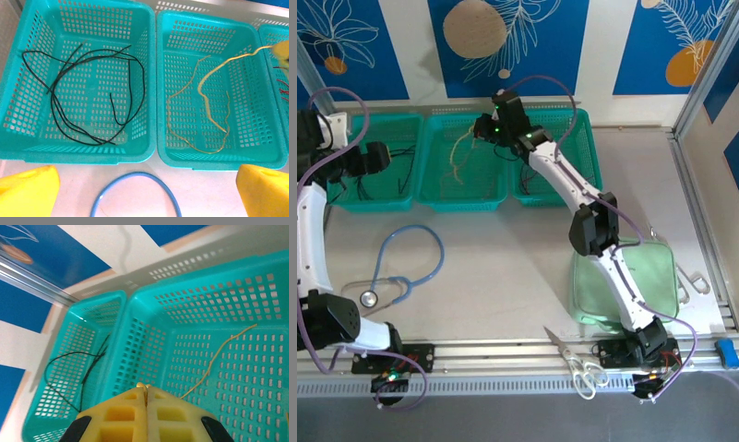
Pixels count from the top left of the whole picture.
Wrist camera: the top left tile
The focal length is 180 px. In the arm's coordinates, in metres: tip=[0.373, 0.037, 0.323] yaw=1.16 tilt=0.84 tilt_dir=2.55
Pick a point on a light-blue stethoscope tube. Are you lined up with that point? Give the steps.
Light-blue stethoscope tube: at (137, 173)
Spot straight below the gripper: (120, 176)
Gap right in the picture: about 0.035 m
Gap up in the picture: about 0.005 m
Picture right, in the arm's axes = (cos(yaw), sin(yaw)) = (cos(1.16), sin(1.16)) = (0.399, 0.917)
Picture up, in the arm's axes = (-sin(yaw), cos(yaw)) = (-0.917, 0.399)
Move = gap right * picture right + gap up * picture up = 0.035 * (0.399, 0.917) + 0.005 * (-0.917, 0.399) = (0.009, 0.034) m
Goal = tip + move = (0.373, 0.037) + (0.009, 0.034) = (0.382, 0.071) m
Length of the move = sqrt(0.009^2 + 0.034^2) = 0.035 m
Lined up (within 0.02 m)? 0.035 >= 0.02, so no
